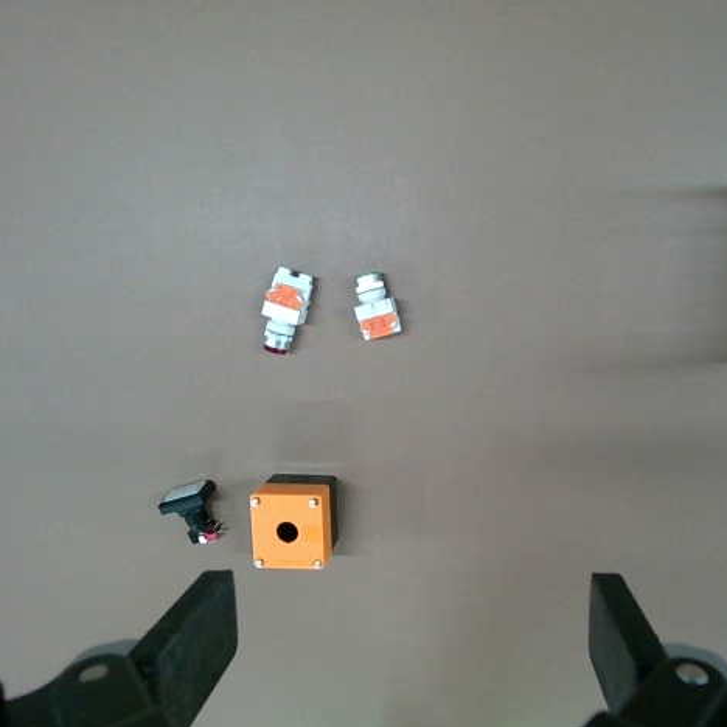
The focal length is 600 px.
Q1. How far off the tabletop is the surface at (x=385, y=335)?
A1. about 3 centimetres

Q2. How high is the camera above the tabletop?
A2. about 61 centimetres

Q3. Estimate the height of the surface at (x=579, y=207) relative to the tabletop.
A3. about 0 centimetres

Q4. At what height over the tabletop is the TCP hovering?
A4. about 46 centimetres

